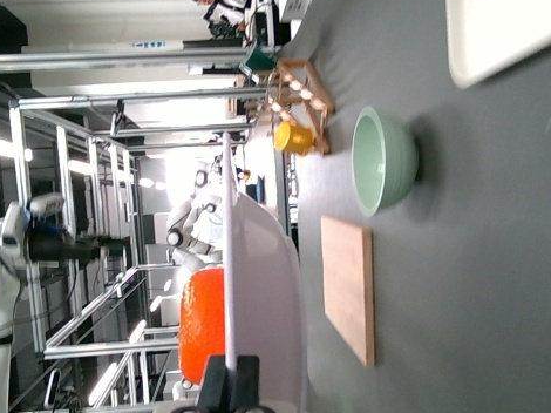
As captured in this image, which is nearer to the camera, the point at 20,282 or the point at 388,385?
the point at 388,385

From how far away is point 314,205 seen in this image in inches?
48.48

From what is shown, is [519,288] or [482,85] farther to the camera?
[482,85]

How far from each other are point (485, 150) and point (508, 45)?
0.092 m

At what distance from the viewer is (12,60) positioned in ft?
4.532

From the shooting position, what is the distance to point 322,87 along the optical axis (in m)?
1.051

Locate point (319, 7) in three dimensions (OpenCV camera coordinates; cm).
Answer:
(9.9, -45.1, 105.6)

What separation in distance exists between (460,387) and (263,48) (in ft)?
3.236

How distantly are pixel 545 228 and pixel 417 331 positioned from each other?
0.283 metres

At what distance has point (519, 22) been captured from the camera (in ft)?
1.210

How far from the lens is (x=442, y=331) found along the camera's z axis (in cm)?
52.6

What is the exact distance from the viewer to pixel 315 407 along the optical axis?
1363mm

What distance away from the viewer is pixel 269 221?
0.628 ft

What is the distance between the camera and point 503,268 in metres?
0.407

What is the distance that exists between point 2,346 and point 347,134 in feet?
2.495

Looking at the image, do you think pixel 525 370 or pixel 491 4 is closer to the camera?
pixel 525 370

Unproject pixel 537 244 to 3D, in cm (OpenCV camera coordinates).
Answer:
(20.5, 3.0, 36.1)

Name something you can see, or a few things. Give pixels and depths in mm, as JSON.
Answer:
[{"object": "orange", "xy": [202, 323], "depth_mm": 227}, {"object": "plate", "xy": [269, 298], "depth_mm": 177}]
